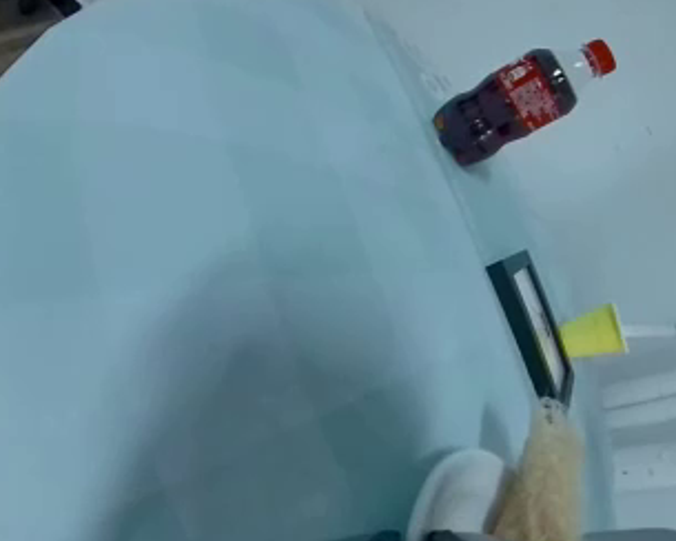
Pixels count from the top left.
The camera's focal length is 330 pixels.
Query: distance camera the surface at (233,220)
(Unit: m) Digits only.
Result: 0.106
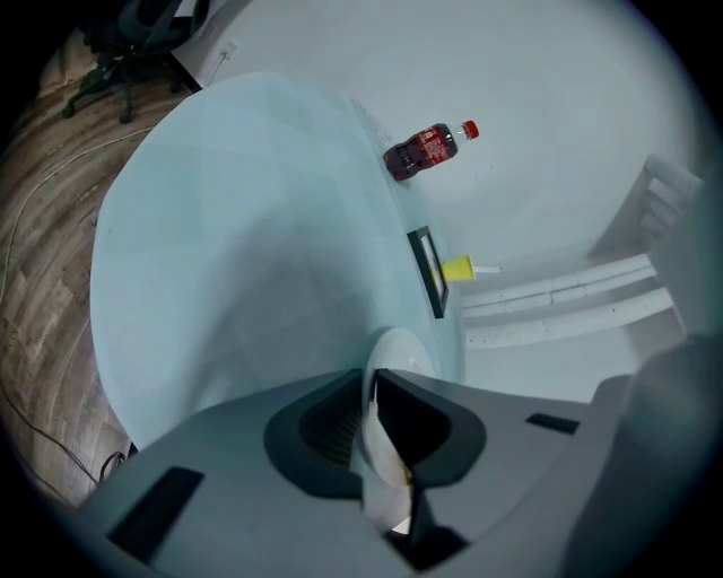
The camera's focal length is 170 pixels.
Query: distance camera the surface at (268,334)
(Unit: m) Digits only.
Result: 0.068
